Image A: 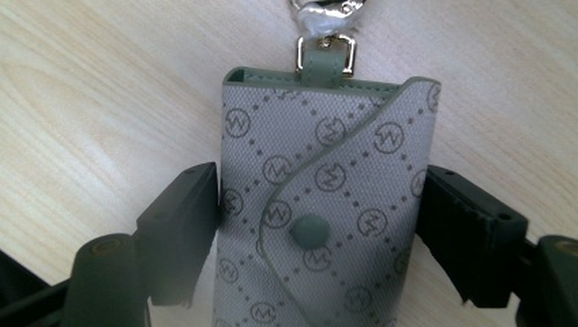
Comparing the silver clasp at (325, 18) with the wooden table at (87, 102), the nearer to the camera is the silver clasp.
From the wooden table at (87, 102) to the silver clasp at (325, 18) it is 9.2 centimeters.
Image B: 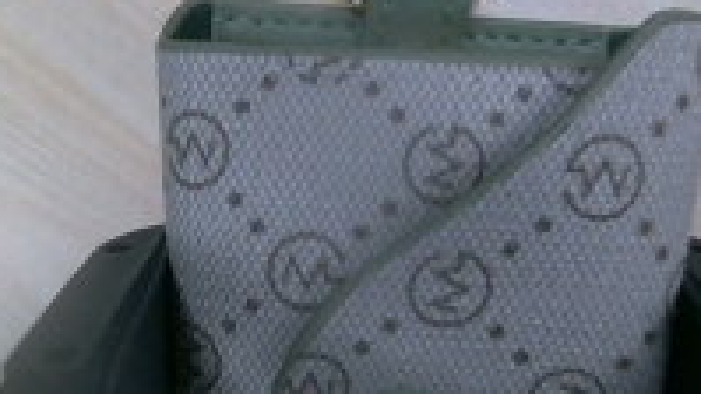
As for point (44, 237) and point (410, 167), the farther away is point (44, 237).
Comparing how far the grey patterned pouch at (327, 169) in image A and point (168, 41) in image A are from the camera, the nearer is the grey patterned pouch at (327, 169) in image A.
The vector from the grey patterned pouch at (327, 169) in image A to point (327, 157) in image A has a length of 0.3 centimeters.
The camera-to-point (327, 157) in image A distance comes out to 7.8 centimeters.
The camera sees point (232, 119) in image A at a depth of 8.7 centimeters.
